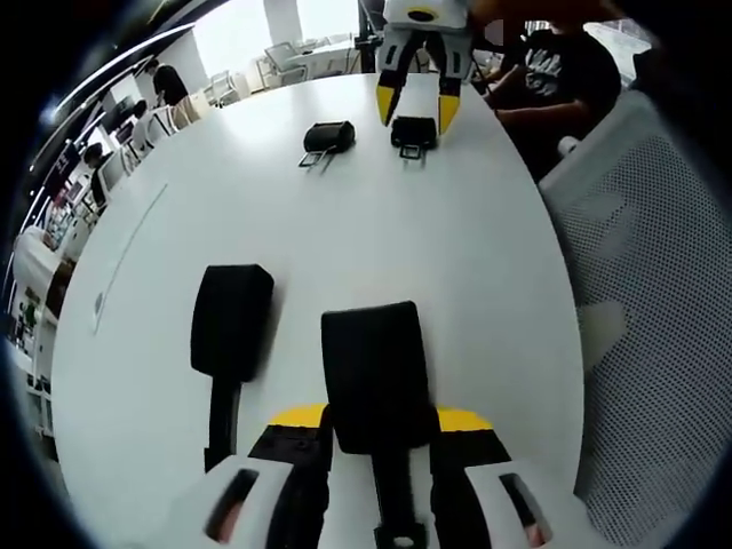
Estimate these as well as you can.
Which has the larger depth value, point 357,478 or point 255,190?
Point 255,190
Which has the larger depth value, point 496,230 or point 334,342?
Point 496,230
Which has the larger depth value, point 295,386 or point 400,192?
Point 400,192
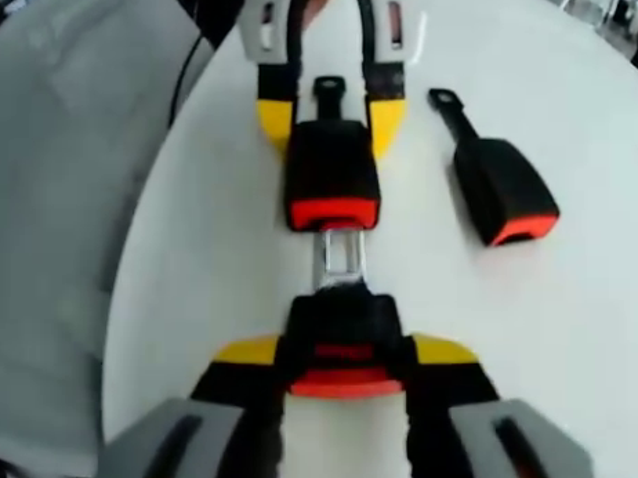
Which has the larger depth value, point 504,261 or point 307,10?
Point 504,261
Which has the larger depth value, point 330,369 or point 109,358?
Point 109,358
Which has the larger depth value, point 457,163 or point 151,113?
Point 151,113
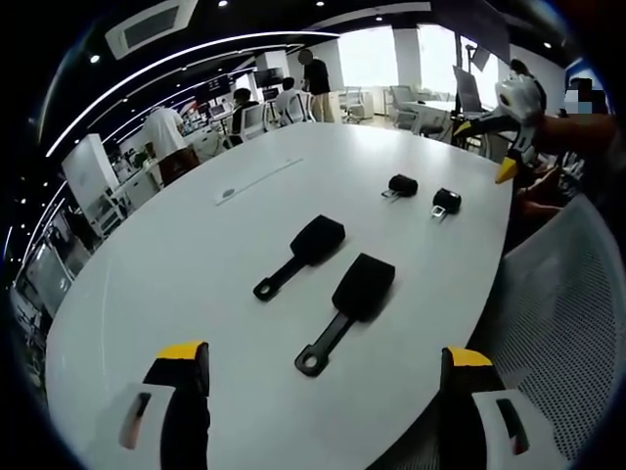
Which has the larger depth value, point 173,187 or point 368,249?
Point 173,187
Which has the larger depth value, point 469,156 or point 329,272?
Point 469,156
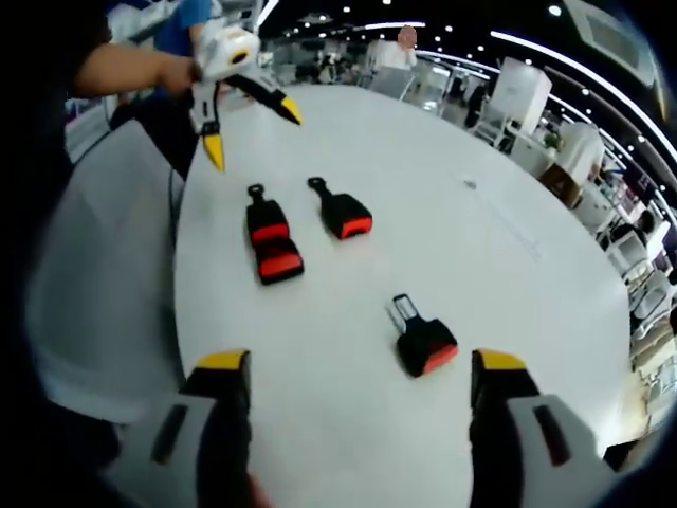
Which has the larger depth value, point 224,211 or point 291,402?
Point 224,211
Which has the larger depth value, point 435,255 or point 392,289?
Point 435,255
